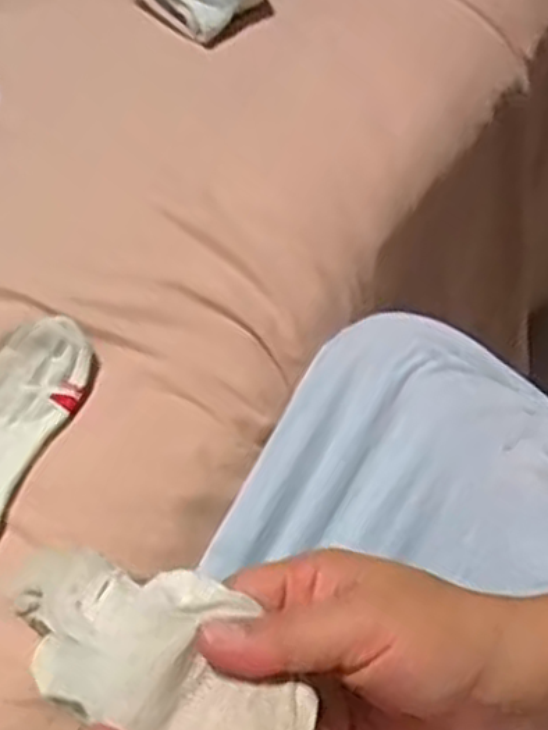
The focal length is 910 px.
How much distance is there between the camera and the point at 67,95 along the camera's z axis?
64.8 centimetres

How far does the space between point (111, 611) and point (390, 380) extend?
0.766 feet

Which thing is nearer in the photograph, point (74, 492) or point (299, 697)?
point (299, 697)

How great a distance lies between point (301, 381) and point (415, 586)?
0.239 meters

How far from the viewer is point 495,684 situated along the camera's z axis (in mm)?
290

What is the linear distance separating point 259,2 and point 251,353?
276 mm

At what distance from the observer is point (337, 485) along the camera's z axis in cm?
49.1

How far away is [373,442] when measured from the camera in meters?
0.493

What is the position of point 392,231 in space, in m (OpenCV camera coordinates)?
(0.075, -0.083, 0.593)

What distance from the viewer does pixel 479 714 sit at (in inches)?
11.55

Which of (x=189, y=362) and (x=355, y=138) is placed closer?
(x=189, y=362)

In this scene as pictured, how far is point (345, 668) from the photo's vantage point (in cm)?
28.7

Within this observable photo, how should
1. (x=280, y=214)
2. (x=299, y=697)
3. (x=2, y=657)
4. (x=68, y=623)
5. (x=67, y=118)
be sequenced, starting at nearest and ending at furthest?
1. (x=299, y=697)
2. (x=68, y=623)
3. (x=2, y=657)
4. (x=280, y=214)
5. (x=67, y=118)

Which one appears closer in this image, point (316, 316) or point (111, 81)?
point (316, 316)

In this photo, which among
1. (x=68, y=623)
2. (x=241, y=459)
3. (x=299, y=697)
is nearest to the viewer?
(x=299, y=697)

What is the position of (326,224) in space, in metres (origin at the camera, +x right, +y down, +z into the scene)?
(0.032, -0.085, 0.578)

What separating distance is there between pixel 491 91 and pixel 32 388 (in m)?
0.364

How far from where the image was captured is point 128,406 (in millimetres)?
518

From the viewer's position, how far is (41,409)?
0.515 metres

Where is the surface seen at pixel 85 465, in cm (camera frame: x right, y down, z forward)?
(-10.3, 5.5, 49.9)

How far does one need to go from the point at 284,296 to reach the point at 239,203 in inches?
2.64

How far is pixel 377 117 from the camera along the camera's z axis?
61.3 cm

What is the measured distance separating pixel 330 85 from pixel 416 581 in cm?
40.1
